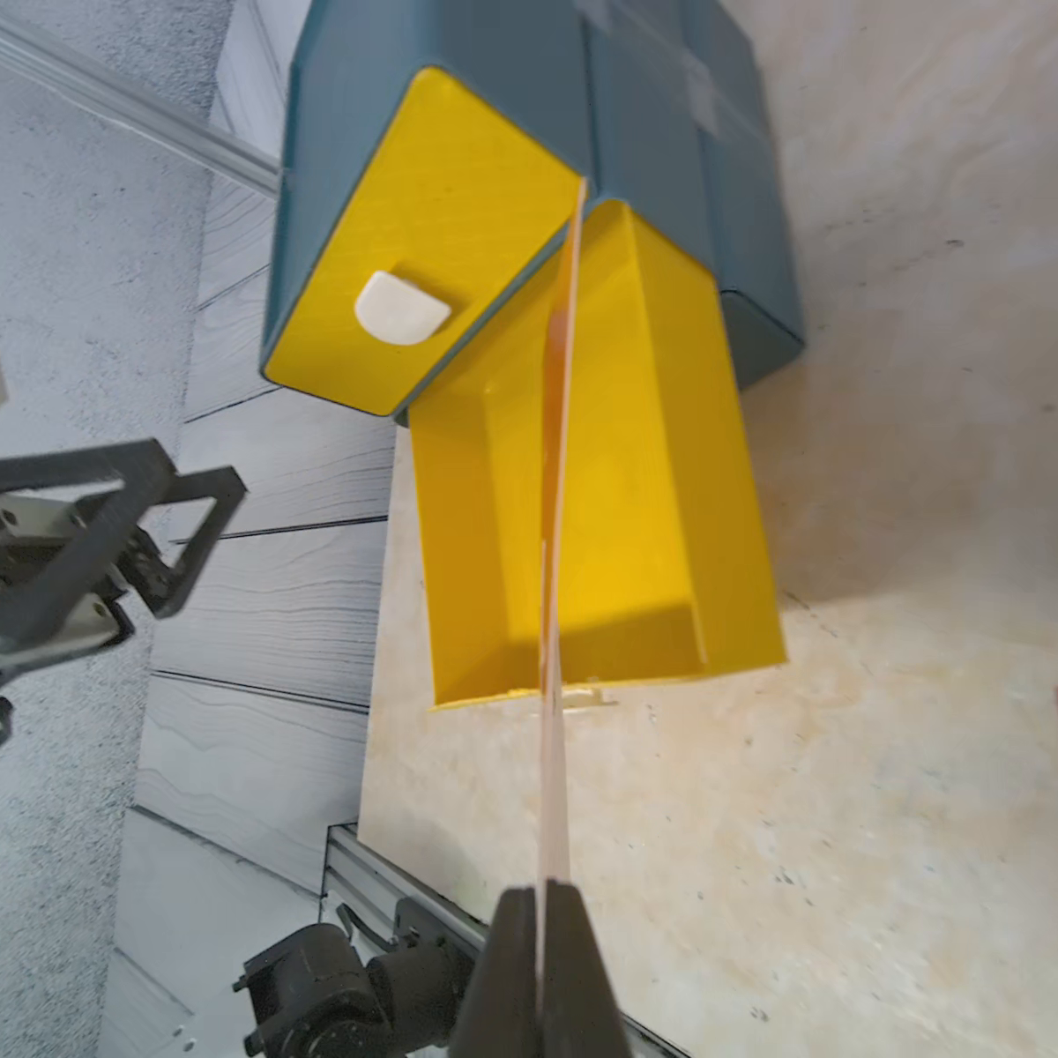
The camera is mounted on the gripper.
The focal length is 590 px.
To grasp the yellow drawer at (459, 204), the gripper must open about 7.0 centimeters.
